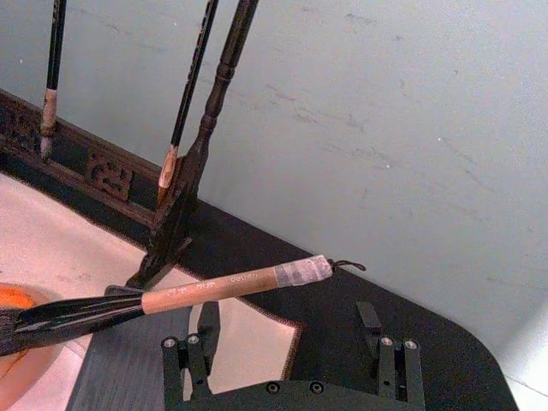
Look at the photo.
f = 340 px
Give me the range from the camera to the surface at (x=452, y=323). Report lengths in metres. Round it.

0.44 metres

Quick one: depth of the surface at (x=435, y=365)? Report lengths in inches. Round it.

14 inches

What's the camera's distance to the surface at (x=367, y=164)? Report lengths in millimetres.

417 millimetres

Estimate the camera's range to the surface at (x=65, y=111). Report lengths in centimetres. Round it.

51 centimetres

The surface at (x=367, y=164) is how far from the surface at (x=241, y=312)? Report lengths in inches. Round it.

9 inches

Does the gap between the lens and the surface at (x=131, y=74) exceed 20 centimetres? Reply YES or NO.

YES

